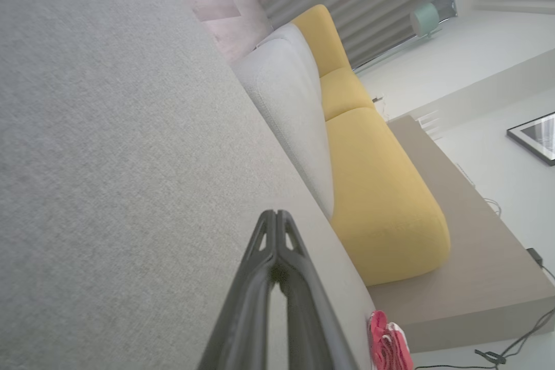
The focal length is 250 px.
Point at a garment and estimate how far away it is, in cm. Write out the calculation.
Location: (389, 341)
Edge pixels: (369, 346), (405, 337)
Span in the image = √((405 − 369)² + (346 − 337)²) = 37 px
True span ≈ 7.9 cm
Depth = focal length × true span / span in the image = 250 × 7.9 / 37 = 53.4 cm
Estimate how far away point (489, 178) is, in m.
1.451
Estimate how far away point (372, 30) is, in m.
3.185
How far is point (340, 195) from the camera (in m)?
1.016
